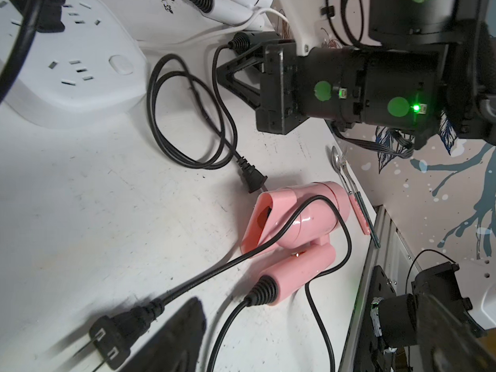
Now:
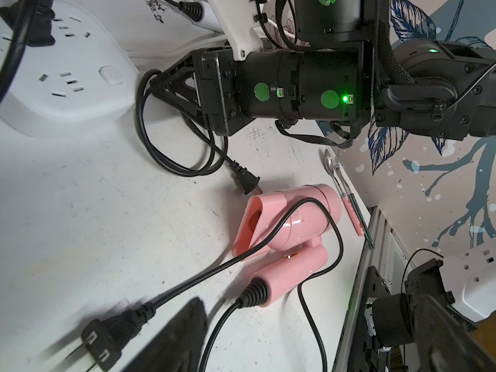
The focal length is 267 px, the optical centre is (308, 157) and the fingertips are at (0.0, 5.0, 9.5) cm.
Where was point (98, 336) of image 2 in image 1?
[106, 333]
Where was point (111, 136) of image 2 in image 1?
[120, 127]
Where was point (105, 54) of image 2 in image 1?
[115, 43]
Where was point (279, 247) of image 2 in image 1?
[288, 244]
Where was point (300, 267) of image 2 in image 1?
[308, 265]
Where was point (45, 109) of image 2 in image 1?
[54, 98]
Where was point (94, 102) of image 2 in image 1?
[105, 92]
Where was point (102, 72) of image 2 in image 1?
[111, 61]
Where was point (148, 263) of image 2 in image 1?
[157, 258]
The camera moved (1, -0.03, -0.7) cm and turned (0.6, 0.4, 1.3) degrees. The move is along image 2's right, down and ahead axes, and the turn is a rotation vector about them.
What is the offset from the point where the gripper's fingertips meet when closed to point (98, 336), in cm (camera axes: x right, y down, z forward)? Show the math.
Match in image 1: (106, 333)
Lens distortion: small
With the camera's turn undone = (106, 333) rotated by (-0.6, -0.4, -1.3) degrees = (106, 343)
Disparity in x = 106 - 98 = 8 px, too small to triangulate
Depth by eye ≈ 16.0 cm
Right of the camera ≈ -12.6 cm
Down from the camera ≈ 10.1 cm
From the fingertips = (right, down, depth) - fingertips = (-12.6, 10.1, 16.0) - (0.0, 5.0, 9.5) = (-12.6, 5.1, 6.5) cm
If I closed now, would that point be between the fingertips? no
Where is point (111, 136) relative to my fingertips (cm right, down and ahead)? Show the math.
Match in image 1: (120, 127)
Lens distortion: small
With the camera's turn undone = (120, 127) rotated by (-0.6, -0.4, -1.3) degrees = (117, 134)
Disparity in x = 117 - 111 = 6 px, too small to triangulate
Depth by eye ≈ 23.4 cm
Right of the camera = (x - centre x) * depth / focal length = (111 - 308) * 23.4 / 267 = -17.3 cm
Down from the camera = (y - centre y) * depth / focal length = (136 - 157) * 23.4 / 267 = -1.8 cm
From the fingertips = (right, down, depth) - fingertips = (-17.3, -1.8, 23.4) - (0.0, 5.0, 9.5) = (-17.3, -6.8, 13.9) cm
If I closed now, would that point be between the fingertips? no
